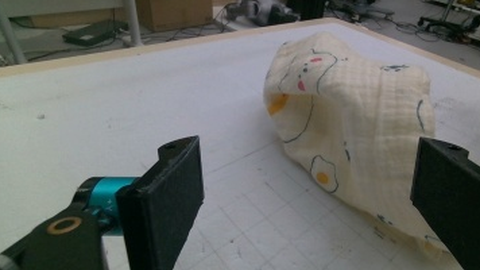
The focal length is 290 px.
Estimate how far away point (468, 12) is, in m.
3.468
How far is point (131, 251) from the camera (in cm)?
6.5
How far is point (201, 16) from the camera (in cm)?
232.7
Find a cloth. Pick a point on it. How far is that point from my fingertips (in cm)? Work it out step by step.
Where the fingertips would meet: at (306, 156), depth ≈ 11.2 cm
Cloth: at (349, 104), depth ≈ 16.8 cm
Forward = object depth − fingertip depth = 16.8 − 11.2 = 5.6 cm
Right of the fingertips ≈ 3.1 cm
Down from the fingertips ≈ -2.7 cm
Straight-line distance = √(forward² + right² + down²) = √(5.6² + 3.1² + (-2.7)²) = 6.9 cm
